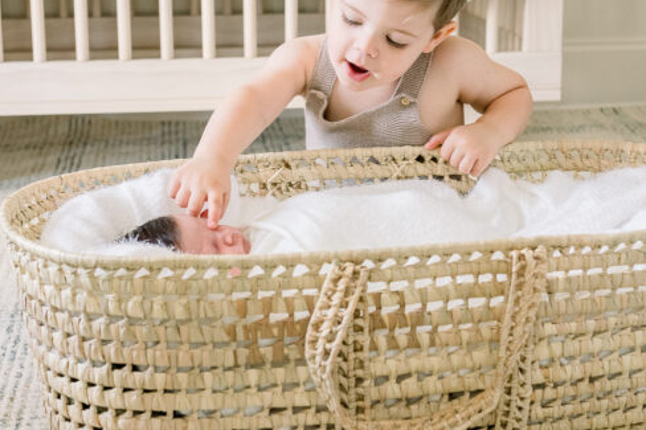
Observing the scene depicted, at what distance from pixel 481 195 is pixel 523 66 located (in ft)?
2.26

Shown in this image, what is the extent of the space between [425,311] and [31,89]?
3.65 ft

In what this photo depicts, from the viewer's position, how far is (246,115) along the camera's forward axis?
120 cm

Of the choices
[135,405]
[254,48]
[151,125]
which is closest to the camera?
[135,405]

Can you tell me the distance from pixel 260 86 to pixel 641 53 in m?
1.46

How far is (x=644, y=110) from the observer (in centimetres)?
244

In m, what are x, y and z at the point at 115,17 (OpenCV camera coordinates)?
(-0.42, -0.40, 2.30)

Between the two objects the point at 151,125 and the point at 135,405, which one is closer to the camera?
the point at 135,405

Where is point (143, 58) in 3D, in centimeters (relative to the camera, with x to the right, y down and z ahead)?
(-30, -26, 188)

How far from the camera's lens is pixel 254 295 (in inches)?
33.8

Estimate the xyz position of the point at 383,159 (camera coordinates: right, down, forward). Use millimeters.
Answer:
(69, -64, 1298)

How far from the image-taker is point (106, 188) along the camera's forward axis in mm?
1149

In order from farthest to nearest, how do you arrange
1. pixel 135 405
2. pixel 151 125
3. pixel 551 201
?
pixel 151 125, pixel 551 201, pixel 135 405

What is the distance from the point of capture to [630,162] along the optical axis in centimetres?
131

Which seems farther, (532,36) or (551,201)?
(532,36)

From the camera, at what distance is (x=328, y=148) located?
4.38 ft

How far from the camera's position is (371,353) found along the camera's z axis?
2.94 feet

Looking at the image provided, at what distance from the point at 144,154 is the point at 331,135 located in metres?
0.77

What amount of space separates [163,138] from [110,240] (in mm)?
1167

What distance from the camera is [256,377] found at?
2.92 feet

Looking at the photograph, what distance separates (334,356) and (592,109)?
68.3 inches

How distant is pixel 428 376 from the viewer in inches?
36.0

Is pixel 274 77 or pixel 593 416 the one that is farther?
pixel 274 77
